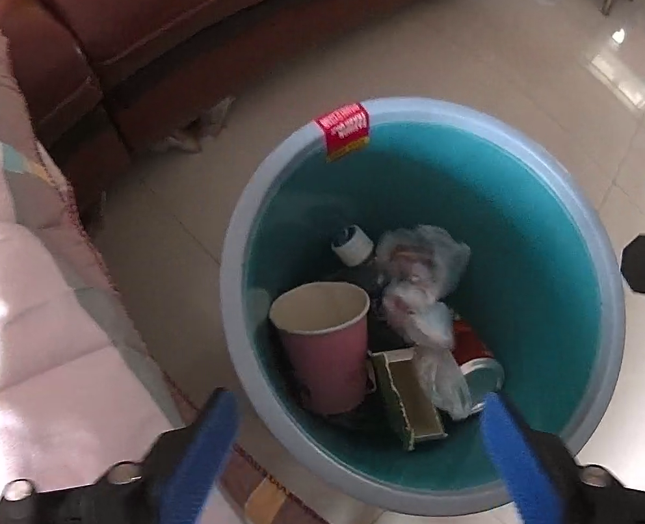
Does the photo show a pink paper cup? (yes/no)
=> Yes
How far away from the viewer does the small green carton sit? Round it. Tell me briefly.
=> About 10 inches from the camera.
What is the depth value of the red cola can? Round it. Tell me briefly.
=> That's 11 inches.
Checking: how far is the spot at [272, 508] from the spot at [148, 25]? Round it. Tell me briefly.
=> Around 18 inches, point to point.
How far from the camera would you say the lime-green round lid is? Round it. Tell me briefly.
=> There isn't a lime-green round lid in this view.
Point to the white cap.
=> [352, 248]
